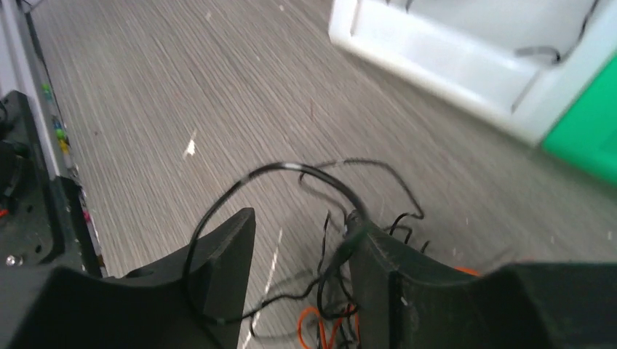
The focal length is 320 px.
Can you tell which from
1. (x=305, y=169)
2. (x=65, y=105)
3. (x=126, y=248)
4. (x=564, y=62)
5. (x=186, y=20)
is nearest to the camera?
(x=564, y=62)

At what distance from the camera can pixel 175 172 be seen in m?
0.228

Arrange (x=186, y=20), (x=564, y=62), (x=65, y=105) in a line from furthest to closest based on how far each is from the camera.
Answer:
1. (x=65, y=105)
2. (x=186, y=20)
3. (x=564, y=62)

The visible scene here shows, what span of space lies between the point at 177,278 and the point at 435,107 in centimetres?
16.3

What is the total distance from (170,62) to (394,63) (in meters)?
0.195

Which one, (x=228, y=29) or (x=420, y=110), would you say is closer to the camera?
(x=420, y=110)

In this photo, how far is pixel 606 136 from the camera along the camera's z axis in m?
0.114

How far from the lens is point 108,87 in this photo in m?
0.284

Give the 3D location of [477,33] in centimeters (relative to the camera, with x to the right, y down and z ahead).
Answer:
(9.9, -8.3, 17.9)

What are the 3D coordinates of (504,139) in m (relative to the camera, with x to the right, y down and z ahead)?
(0.104, -0.020, 0.162)

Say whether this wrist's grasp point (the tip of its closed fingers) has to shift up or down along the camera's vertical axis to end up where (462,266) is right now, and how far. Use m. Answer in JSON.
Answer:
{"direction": "down", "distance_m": 0.025}

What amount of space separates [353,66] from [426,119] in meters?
0.060

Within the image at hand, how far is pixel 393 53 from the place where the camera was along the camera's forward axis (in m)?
0.160

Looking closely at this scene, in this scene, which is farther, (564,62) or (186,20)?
(186,20)

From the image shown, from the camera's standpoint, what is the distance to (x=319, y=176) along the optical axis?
18.9 centimetres

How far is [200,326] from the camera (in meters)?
0.071

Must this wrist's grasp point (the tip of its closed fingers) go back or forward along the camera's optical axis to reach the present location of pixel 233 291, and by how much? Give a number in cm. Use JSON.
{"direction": "back", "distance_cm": 4.7}

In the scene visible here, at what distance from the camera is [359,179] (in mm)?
182

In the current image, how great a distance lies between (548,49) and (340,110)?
0.376ft

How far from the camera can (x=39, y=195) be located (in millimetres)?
257

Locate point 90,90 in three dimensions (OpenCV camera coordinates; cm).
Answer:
(-20.1, -8.3, 29.2)

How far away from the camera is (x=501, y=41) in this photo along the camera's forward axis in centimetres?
17.4

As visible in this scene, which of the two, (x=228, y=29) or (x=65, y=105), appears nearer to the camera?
(x=228, y=29)

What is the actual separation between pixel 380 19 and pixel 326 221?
0.362 feet

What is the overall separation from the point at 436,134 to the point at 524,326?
0.155 metres

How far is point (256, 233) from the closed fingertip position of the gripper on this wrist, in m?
0.053

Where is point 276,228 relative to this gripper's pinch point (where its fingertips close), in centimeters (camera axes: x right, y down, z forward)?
(-1.4, 1.2, 4.1)
